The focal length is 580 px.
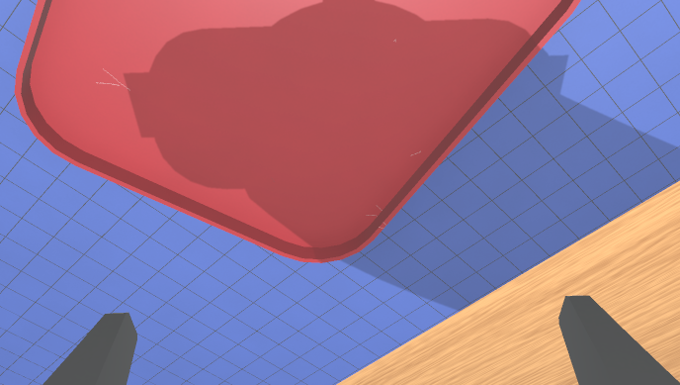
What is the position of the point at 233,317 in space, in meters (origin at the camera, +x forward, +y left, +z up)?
(0.321, 0.059, -0.069)

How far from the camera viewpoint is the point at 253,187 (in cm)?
26.4

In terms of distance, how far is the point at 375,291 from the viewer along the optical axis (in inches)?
12.17

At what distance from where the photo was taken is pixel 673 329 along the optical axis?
1642mm

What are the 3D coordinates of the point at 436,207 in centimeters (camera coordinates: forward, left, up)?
(27.5, -4.5, -0.7)

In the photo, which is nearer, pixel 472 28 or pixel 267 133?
pixel 472 28

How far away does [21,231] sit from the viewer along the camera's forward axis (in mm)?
282

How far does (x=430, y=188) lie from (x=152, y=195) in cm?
12.4

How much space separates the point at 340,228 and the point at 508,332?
1.496 m

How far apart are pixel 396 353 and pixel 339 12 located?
1.589 meters

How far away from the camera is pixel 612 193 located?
27.1 cm

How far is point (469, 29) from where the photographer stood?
22.0 centimetres

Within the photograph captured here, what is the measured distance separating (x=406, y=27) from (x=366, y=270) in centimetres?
13.0

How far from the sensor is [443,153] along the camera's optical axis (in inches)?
9.58

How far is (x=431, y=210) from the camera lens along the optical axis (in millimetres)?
276
